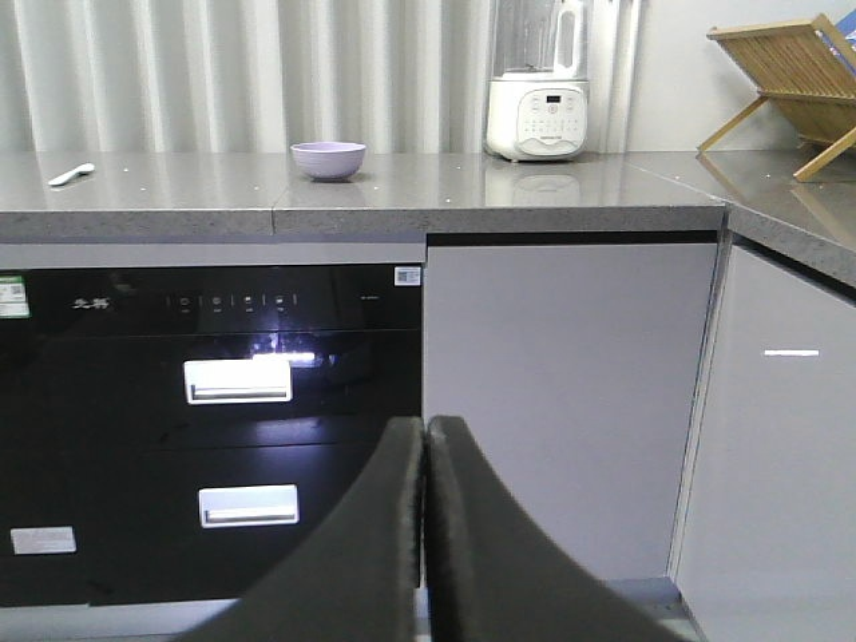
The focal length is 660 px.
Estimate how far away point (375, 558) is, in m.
0.073
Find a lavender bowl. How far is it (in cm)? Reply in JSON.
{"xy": [328, 161], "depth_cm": 114.4}
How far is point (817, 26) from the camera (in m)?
1.091
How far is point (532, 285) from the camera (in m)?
1.042
